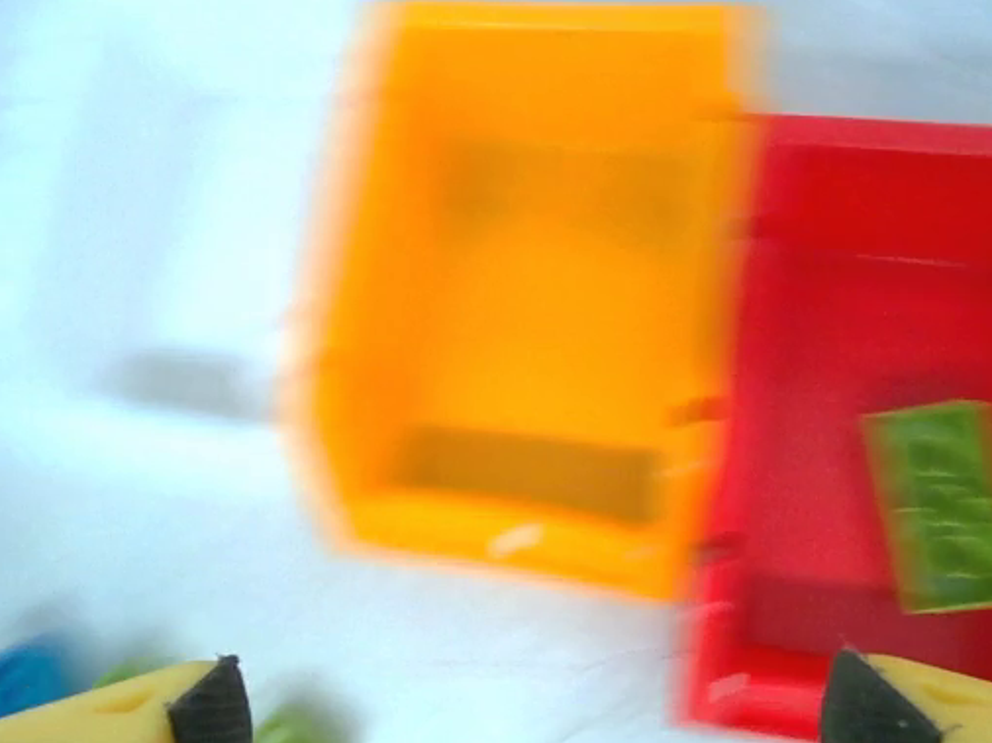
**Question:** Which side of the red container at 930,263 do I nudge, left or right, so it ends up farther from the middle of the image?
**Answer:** left

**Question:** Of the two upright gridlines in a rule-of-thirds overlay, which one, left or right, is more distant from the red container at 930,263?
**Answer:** left

